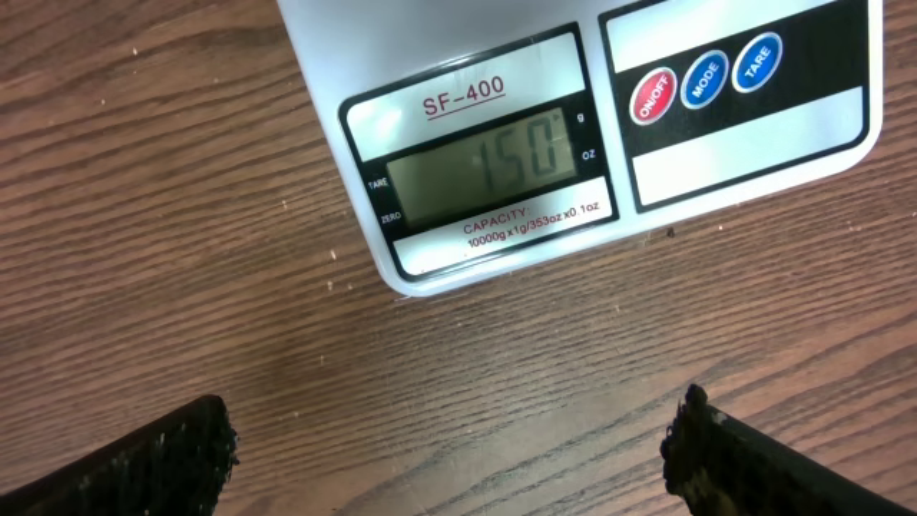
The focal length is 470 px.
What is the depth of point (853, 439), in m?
0.169
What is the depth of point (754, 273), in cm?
15.7
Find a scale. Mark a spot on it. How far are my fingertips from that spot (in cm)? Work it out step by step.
Where the fingertips would meet: at (456, 424), depth ~ 9.5 cm
Scale: at (575, 136), depth ~ 13.1 cm
Ahead = object depth - fingertip depth = 13.1 - 9.5 = 3.6 cm
Right of the fingertips ~ 3.3 cm
Down from the fingertips ~ -6.8 cm
Total distance = sqrt(ahead**2 + right**2 + down**2) = sqrt(3.6**2 + 3.3**2 + (-6.8)**2) = 8.4 cm
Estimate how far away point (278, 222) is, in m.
0.155
